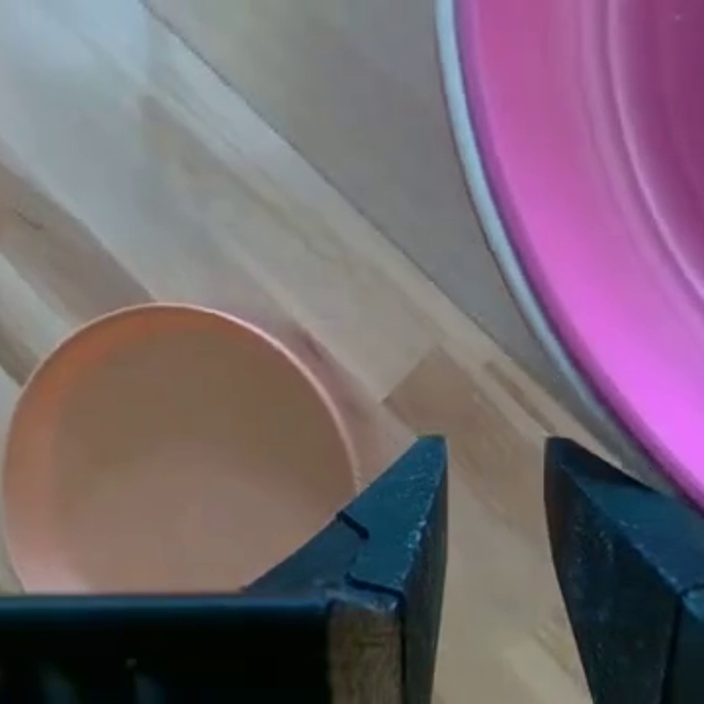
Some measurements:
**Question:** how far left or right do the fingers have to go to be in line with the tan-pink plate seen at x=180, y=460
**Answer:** Left: 5.6 in

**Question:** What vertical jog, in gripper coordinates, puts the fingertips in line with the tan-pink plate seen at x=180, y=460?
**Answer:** Down: 4.0 in

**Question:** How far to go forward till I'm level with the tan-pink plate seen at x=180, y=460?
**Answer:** Roughly 6.9 in

